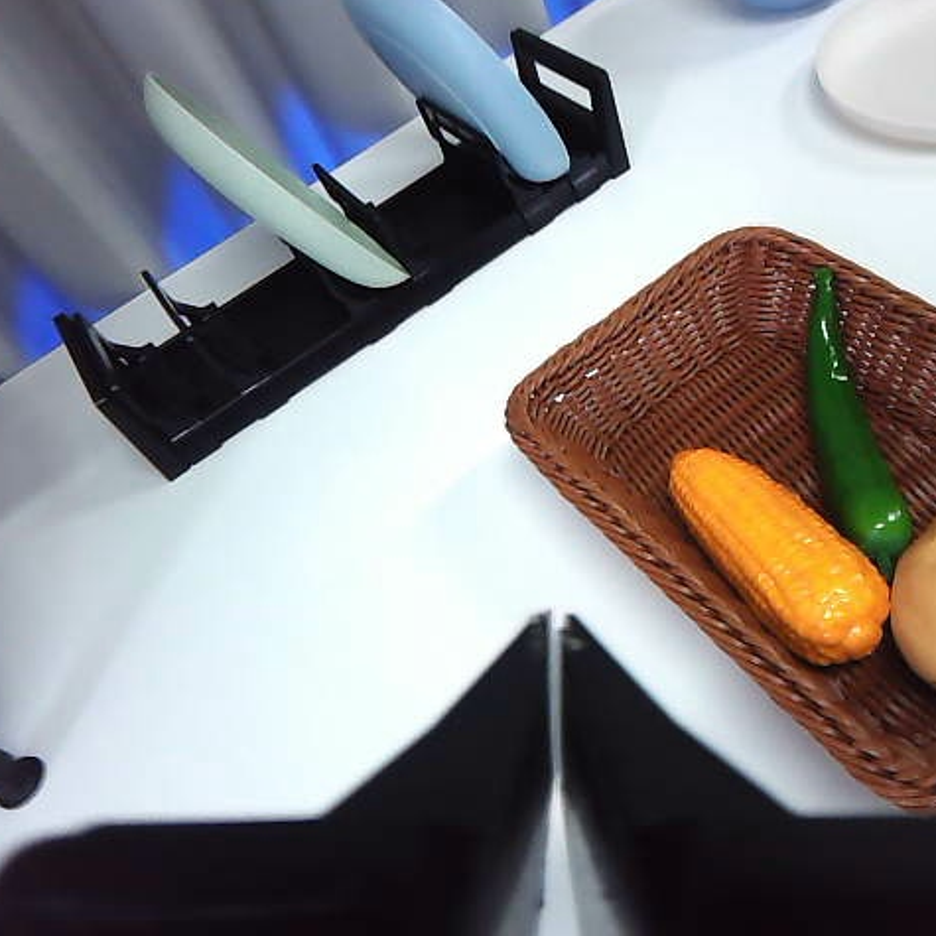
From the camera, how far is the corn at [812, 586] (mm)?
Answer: 369 millimeters
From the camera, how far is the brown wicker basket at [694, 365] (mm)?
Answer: 519 millimeters
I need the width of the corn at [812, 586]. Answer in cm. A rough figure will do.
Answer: 5 centimeters
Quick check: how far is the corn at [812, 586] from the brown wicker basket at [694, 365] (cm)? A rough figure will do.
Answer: 19 centimeters
